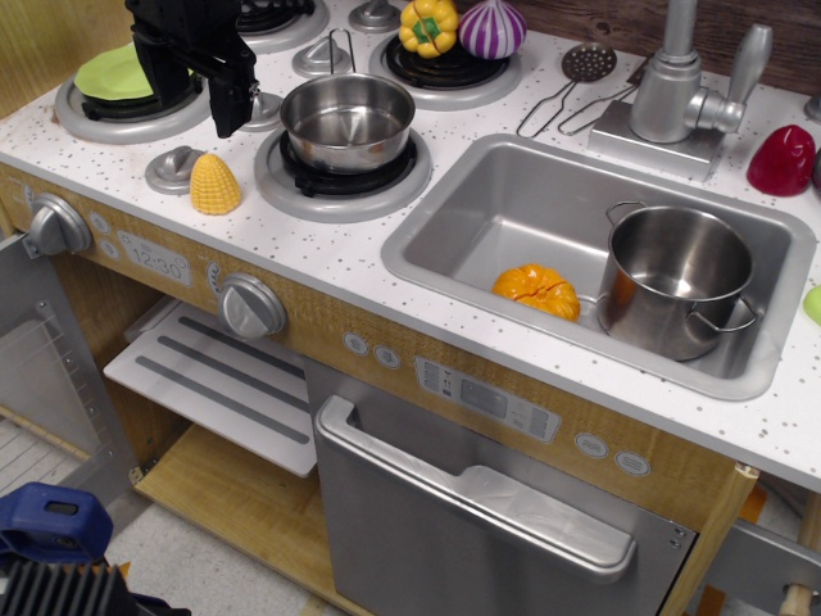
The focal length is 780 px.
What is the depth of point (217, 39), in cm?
48.5
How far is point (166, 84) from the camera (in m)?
0.535
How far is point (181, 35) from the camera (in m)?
0.479
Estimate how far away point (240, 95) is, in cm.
49.6
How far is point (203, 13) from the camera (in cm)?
47.3
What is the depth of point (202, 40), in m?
0.484
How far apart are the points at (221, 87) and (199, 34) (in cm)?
3.4
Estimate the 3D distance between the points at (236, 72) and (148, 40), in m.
0.070
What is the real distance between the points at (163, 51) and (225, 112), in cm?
6.2
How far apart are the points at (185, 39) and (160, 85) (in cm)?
6.2
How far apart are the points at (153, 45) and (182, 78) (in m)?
0.041
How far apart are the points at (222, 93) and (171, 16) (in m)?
0.053
